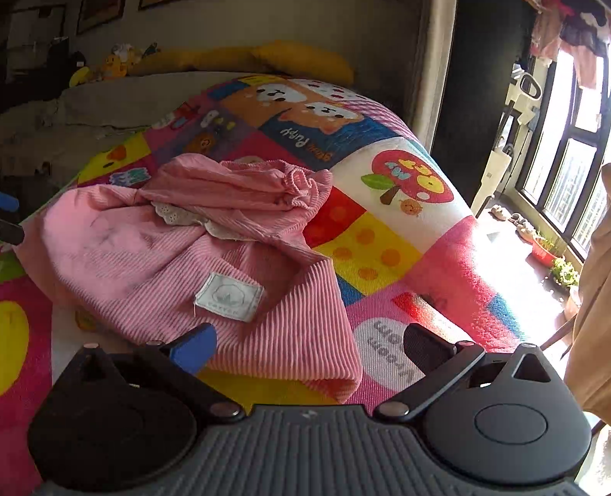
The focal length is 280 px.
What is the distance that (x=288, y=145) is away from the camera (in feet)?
1.54

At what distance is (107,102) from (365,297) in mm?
1814

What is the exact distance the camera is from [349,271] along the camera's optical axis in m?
0.32

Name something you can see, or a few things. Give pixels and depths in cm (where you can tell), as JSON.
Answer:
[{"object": "bright window", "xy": [575, 150]}, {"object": "white label", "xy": [228, 297], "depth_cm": 22.1}]

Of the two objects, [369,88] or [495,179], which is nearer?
[369,88]

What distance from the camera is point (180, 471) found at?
0.04 meters

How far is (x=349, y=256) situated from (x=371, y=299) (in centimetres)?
7.1

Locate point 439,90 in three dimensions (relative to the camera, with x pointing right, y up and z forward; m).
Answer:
(0.396, 0.471, 0.696)

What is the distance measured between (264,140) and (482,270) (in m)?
0.41

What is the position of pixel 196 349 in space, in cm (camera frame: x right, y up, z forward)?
(-4.5, -4.2, 10.8)

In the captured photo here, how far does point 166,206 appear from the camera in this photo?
0.33 m

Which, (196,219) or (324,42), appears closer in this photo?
(196,219)

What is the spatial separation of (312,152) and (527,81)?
1344 mm

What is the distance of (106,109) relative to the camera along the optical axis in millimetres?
1248

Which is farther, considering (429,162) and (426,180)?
(429,162)

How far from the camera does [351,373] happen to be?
17.7 centimetres

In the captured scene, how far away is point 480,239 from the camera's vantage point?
12.79 inches

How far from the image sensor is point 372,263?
1.079ft
